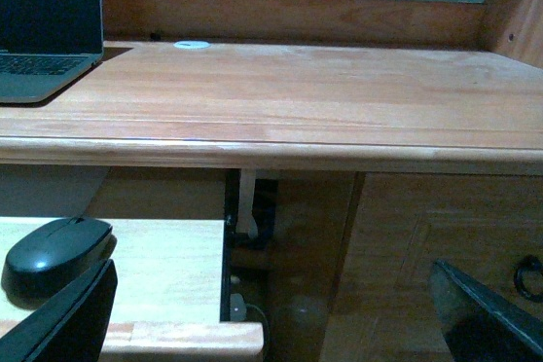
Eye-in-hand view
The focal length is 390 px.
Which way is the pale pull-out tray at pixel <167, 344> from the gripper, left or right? left
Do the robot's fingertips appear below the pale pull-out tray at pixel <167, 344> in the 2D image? no
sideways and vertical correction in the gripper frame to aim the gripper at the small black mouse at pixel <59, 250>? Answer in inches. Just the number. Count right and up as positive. (-5.2, -4.3)
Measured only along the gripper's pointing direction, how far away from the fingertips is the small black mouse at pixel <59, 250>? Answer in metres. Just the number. 0.140
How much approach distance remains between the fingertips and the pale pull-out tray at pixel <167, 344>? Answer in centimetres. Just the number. 5.7
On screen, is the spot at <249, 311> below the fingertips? yes
